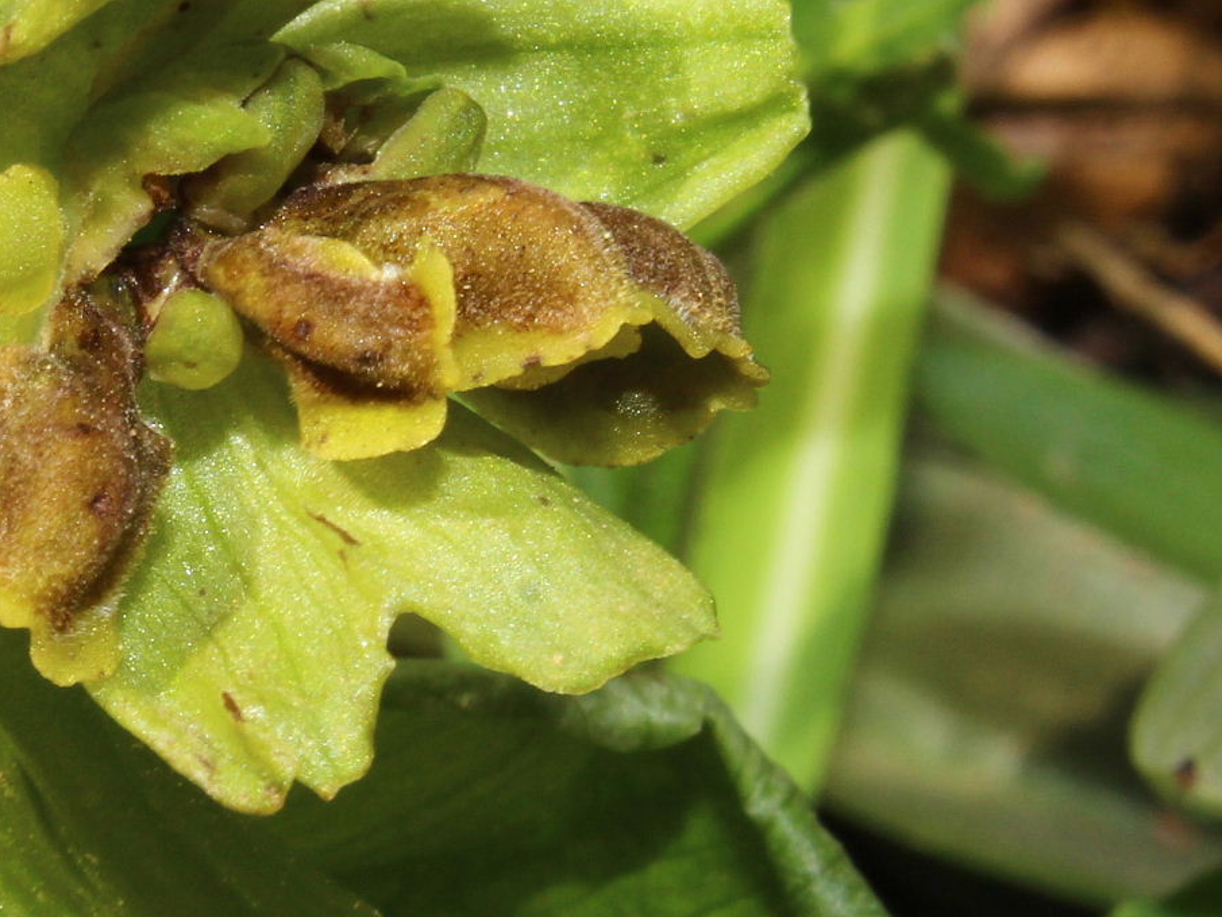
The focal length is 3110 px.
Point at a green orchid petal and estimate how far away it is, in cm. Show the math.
Pixel: (336, 585)
Opposite edges: (122, 611), (674, 561)
Size in pixels = √((674 − 122)² + (611 − 561)²) = 554 px
Real size ≈ 1.3 cm
Depth = focal length × real size ÷ size in pixels = 3110 × 1.3 ÷ 554 = 7.3 cm
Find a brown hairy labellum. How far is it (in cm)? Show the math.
Pixel: (486, 315)
Opposite edges: (199, 274), (764, 373)
Size in pixels = √((764 − 199)² + (373 − 274)²) = 574 px
Real size ≈ 1.3 cm
Depth = focal length × real size ÷ size in pixels = 3110 × 1.3 ÷ 574 = 7.0 cm
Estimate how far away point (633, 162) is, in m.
0.08
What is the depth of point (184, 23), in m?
0.07
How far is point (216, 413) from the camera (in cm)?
7.3
